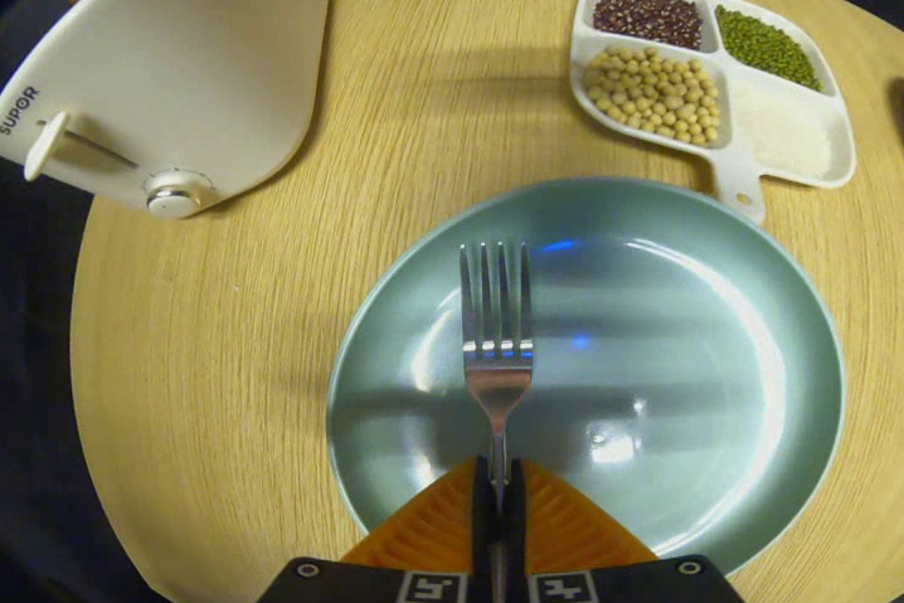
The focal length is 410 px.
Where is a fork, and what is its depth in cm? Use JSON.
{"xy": [499, 355], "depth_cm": 14.4}
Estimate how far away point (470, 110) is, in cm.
19.3
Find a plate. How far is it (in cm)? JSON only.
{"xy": [678, 412], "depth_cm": 15.8}
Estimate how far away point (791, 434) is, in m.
0.143
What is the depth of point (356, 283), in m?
0.185
